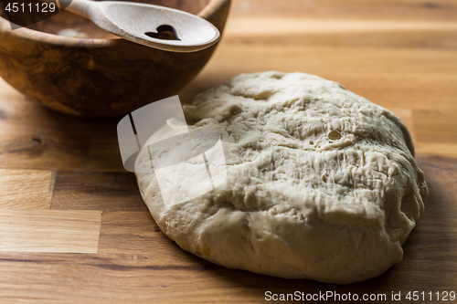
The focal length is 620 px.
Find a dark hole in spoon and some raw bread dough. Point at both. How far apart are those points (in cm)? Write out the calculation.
Dark hole in spoon: at (164, 33), depth ≈ 54.1 cm
Raw bread dough: at (298, 182), depth ≈ 46.0 cm
Offset in the image plane ≈ 16.7 cm
Depth offset = 54.1 − 46.0 = 8.1 cm
Distance = √(offset in the image plane² + depth offset²) = √(16.7² + 8.1²) = 18.6 cm
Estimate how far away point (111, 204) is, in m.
0.517
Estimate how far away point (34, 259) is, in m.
0.470
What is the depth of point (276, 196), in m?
0.452
